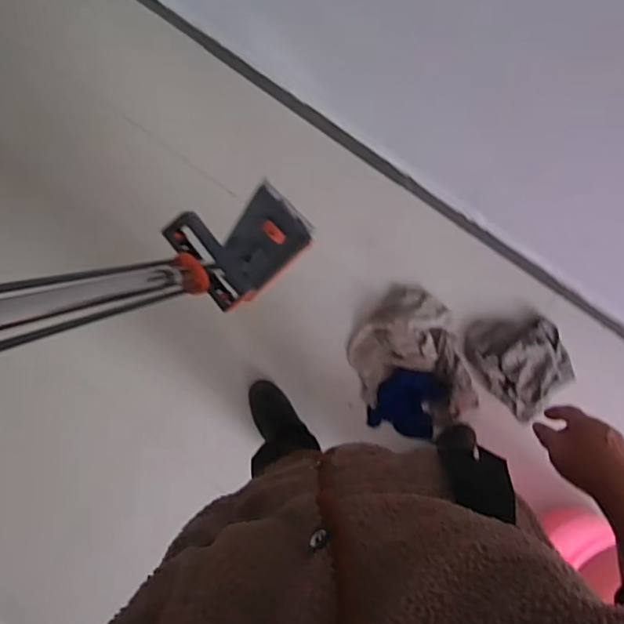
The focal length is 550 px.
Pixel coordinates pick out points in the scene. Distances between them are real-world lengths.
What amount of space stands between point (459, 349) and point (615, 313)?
35.0cm

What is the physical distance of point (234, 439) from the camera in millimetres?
1359

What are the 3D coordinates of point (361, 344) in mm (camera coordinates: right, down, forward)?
(116, 76, 1275)

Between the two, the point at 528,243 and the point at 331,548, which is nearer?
the point at 331,548

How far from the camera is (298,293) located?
4.449 ft

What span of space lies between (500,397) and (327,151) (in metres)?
0.69

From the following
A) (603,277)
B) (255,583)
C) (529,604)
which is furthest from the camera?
(603,277)

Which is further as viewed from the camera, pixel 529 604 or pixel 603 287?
pixel 603 287

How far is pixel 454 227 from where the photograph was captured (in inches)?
49.35

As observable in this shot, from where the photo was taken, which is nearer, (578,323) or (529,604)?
(529,604)

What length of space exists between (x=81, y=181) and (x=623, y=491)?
5.025ft

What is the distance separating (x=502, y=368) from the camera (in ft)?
4.05

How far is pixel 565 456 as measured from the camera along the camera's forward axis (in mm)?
526

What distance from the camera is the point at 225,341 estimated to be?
4.428 feet

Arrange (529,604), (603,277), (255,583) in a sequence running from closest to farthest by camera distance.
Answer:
(529,604), (255,583), (603,277)

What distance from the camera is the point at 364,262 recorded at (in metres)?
1.33

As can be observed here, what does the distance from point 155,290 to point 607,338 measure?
3.497ft

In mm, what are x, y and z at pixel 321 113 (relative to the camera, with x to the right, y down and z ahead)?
(23, -458, 1260)

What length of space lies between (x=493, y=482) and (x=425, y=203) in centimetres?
65.0

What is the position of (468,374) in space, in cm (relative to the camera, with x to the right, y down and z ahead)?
(35.6, 14.2, 124.7)

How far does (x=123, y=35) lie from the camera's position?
1420 millimetres

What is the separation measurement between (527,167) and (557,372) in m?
0.46

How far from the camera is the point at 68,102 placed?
1.50 meters
